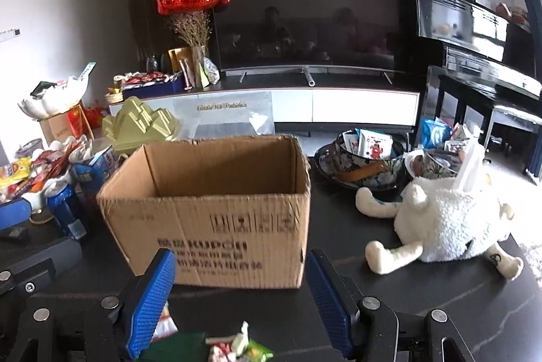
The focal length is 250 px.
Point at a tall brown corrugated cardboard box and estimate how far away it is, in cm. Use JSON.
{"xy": [228, 204], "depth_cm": 23.2}
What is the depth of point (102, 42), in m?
2.539
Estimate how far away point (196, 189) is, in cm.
40.3
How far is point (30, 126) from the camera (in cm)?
171.2
